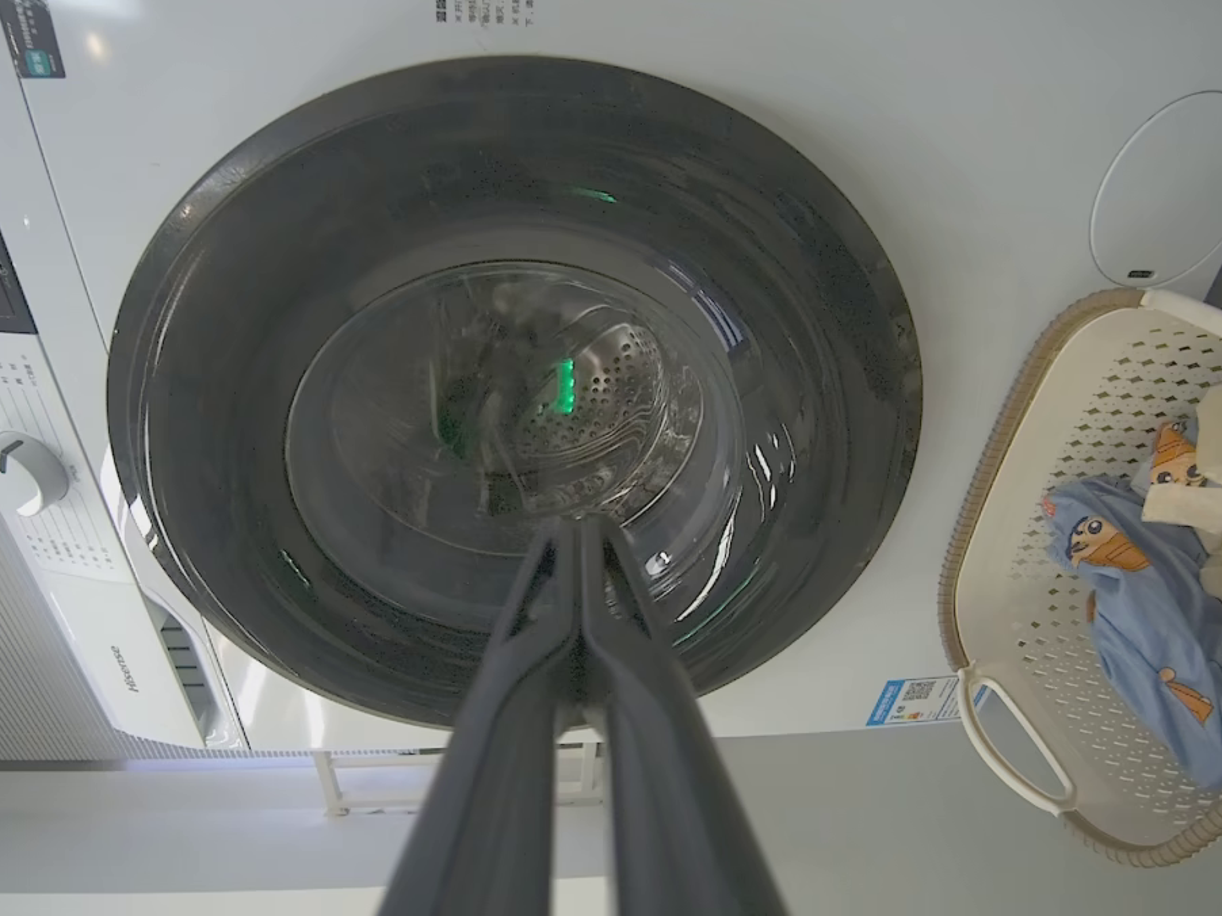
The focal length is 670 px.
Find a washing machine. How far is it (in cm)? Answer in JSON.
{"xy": [459, 240], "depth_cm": 33.8}
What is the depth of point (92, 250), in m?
0.344
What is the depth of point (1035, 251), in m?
0.372
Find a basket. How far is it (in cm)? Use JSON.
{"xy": [1129, 358], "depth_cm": 38.5}
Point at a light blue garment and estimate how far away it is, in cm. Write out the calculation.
Pixel: (1164, 629)
Opposite edges: (1103, 665), (1205, 592)
Size in pixels = √((1205 - 1103)² + (665 - 592)²) = 125 px
Real size ≈ 6.7 cm
Depth = focal length × real size / size in pixels = 670 × 6.7 / 125 = 35.9 cm
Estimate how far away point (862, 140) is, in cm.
33.3
